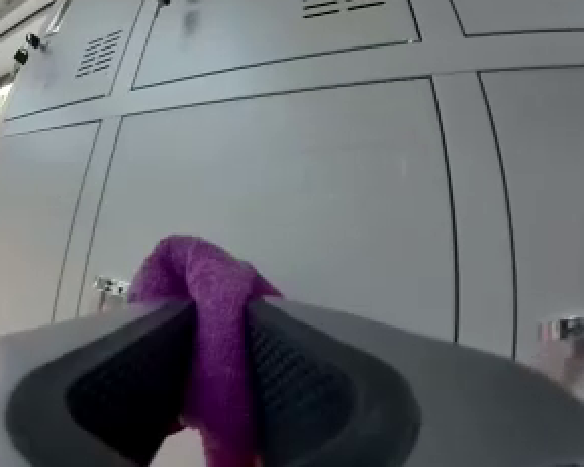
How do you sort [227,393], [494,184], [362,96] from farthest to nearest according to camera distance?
[362,96]
[494,184]
[227,393]

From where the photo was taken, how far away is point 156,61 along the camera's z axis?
0.789ft

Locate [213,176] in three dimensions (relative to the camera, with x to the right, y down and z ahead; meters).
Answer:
(-0.054, -0.038, 0.205)

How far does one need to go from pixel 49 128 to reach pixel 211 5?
239 millimetres

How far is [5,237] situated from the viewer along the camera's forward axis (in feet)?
0.848

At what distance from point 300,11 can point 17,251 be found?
1.206 feet

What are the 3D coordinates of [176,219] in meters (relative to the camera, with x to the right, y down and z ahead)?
(-0.080, -0.007, 0.207)

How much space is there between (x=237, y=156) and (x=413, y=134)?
0.114 metres

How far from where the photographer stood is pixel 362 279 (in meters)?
0.173

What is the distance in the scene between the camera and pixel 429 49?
0.179 m

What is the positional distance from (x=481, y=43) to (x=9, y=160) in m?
0.512

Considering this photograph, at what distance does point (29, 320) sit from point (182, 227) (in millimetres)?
190

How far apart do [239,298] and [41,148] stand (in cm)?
32.7

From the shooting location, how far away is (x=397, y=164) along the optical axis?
176 millimetres

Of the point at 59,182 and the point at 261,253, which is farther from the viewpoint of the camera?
the point at 59,182

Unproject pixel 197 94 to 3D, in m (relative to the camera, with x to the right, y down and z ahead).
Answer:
(-0.076, -0.111, 0.221)

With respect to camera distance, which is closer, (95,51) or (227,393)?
(227,393)

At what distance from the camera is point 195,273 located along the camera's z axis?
11.1 cm

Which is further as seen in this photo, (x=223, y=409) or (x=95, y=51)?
(x=95, y=51)

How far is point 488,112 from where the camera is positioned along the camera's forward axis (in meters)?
0.166

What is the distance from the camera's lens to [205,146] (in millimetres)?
210

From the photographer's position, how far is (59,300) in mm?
223

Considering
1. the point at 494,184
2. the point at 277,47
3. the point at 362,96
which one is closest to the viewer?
the point at 494,184
